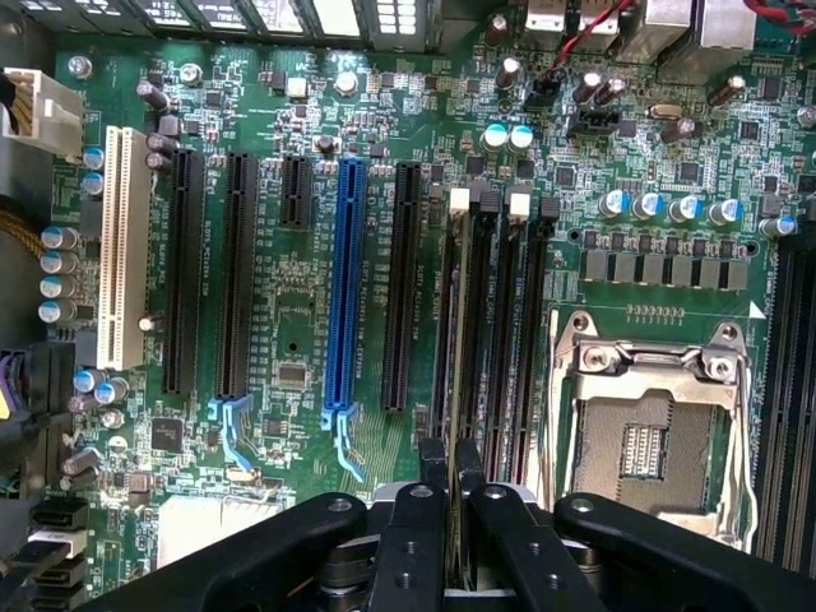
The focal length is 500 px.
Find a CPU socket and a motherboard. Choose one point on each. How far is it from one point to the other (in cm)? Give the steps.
CPU socket: pixel (644, 435), depth ≈ 18.6 cm
Motherboard: pixel (295, 320), depth ≈ 18.9 cm
Offset in the image plane ≈ 13.8 cm
Depth offset = 18.9 - 18.6 = 0.3 cm
Total distance = √(offset in the image plane² + depth offset²) = √(13.8² + 0.3²) = 13.8 cm
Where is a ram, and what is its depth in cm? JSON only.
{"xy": [457, 360], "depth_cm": 18.3}
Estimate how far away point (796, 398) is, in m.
0.18
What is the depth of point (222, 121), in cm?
18.6
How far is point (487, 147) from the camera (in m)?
0.18
